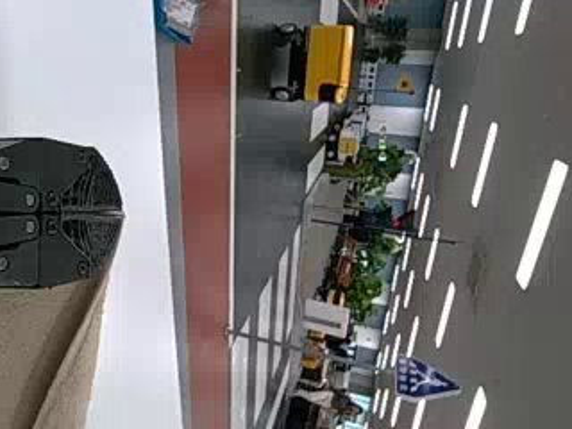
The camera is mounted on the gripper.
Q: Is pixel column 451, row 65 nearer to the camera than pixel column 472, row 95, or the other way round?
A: pixel column 472, row 95
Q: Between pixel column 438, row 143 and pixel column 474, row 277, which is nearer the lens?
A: pixel column 474, row 277
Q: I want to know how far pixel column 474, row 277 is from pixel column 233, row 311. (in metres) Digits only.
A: 3.66
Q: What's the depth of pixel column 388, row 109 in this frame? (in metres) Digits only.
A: 14.90
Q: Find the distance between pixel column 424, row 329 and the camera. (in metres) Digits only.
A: 8.67
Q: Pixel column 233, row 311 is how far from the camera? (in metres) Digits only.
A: 3.83
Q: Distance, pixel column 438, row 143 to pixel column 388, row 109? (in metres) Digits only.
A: 4.69
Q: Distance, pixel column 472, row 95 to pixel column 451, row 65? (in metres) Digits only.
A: 3.58
